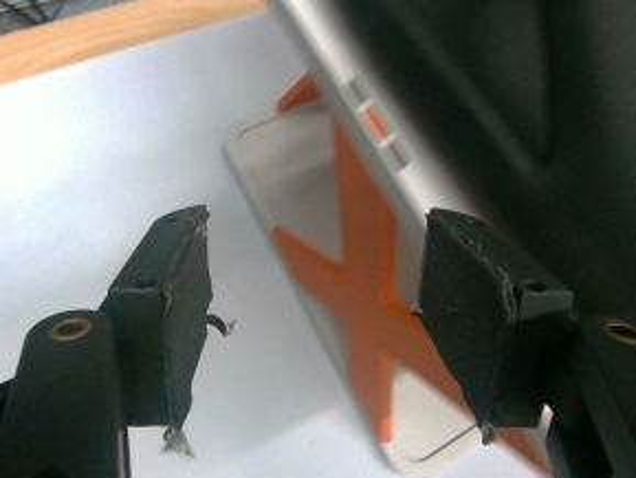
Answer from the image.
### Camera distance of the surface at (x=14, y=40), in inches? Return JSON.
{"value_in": 13.4}

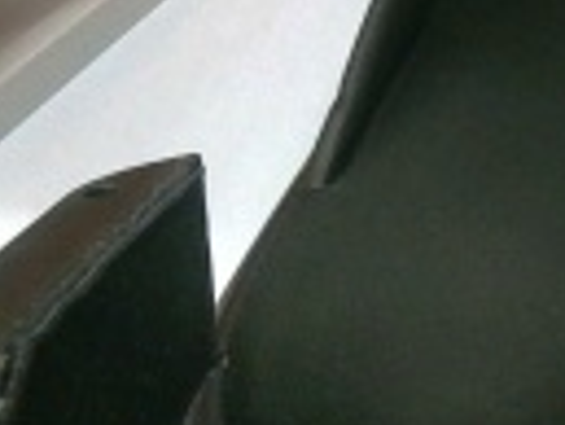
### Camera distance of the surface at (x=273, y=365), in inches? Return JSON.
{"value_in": 5.7}

